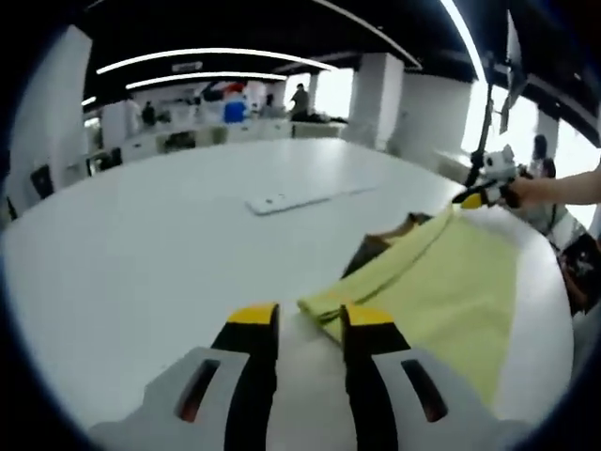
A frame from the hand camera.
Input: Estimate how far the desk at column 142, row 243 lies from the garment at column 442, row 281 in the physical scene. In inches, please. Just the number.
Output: 15.3
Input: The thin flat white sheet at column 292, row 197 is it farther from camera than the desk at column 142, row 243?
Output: Yes
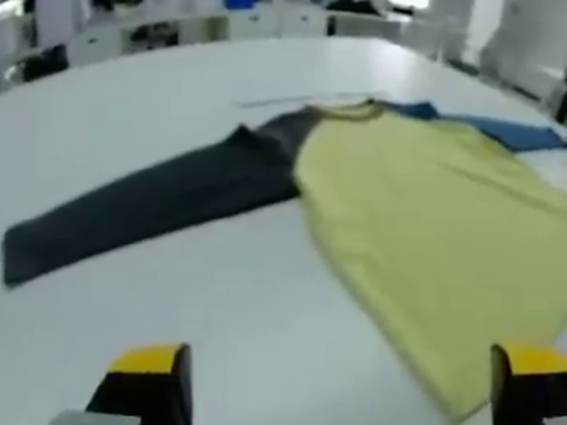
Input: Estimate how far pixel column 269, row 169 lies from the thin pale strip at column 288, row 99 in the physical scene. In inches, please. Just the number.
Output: 9.0
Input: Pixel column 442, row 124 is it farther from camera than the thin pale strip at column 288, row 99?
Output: No
